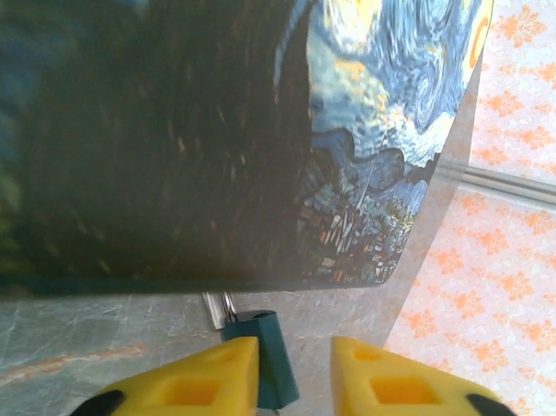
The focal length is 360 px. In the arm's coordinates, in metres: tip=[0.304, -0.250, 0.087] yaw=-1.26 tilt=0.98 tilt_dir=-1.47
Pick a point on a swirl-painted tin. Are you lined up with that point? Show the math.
Swirl-painted tin: at (368, 119)
Spot straight below the gripper: (260, 335)
Gap right in the picture ≈ 0.035 m
Gap up in the picture ≈ 0.052 m
Picture right, in the arm's axes = (cos(yaw), sin(yaw)) = (cos(-1.26), sin(-1.26)) = (0.306, -0.952)
Picture up, in the arm's axes = (-sin(yaw), cos(yaw)) = (0.952, 0.306)
Move = gap right × picture right + gap up × picture up = 0.035 × (0.306, -0.952) + 0.052 × (0.952, 0.306) = (0.060, -0.017) m
Target = tip + move = (0.304, -0.250) + (0.060, -0.017) = (0.364, -0.267) m
Distance to move = √(0.060² + (-0.017)²) = 0.062 m
Lined up (within 0.02 m)? 0.062 ≥ 0.02, so no
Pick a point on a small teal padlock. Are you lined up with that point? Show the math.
Small teal padlock: at (266, 354)
Spot straight below the gripper: (260, 335)
Gap right in the picture ≈ -0.002 m
Gap up in the picture ≈ -0.004 m
Picture right, in the arm's axes = (cos(yaw), sin(yaw)) = (cos(-1.26), sin(-1.26)) = (0.306, -0.952)
Picture up, in the arm's axes = (-sin(yaw), cos(yaw)) = (0.952, 0.306)
Move = gap right × picture right + gap up × picture up = -0.002 × (0.306, -0.952) + (-0.004) × (0.952, 0.306) = (-0.004, 0.001) m
Target = tip + move = (0.304, -0.250) + (-0.004, 0.001) = (0.300, -0.249) m
Distance to move = √((-0.004)² + 0.001²) = 0.004 m
Lined up (within 0.02 m)? 0.004 < 0.02, so yes
